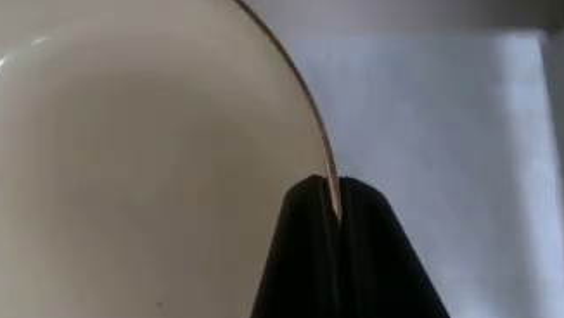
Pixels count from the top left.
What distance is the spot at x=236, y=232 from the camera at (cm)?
15 centimetres
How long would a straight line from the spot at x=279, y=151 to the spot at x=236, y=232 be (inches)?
1 inch
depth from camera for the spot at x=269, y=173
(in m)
0.14 metres
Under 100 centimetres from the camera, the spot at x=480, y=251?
Yes
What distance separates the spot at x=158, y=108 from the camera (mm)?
153 millimetres
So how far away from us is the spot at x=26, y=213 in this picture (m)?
0.16 metres
